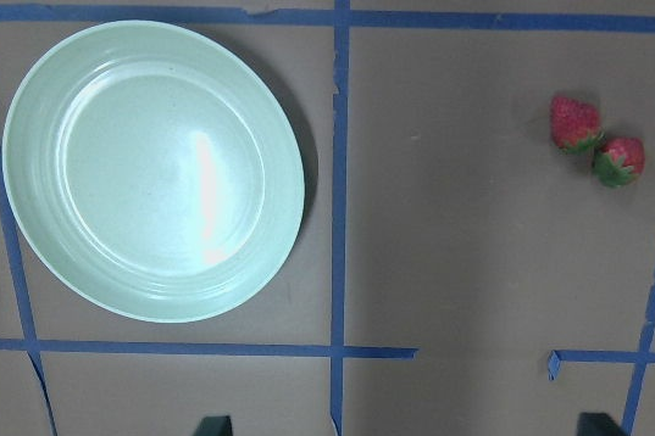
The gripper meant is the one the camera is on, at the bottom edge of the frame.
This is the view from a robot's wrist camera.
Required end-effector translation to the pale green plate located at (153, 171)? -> left by 16.1 centimeters / up by 7.1 centimeters / forward by 25.0 centimeters
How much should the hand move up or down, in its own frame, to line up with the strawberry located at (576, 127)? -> up by 9.8 centimeters
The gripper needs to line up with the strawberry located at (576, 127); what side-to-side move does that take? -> right by 11.9 centimeters
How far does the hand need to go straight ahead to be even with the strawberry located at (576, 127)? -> around 23.0 centimeters
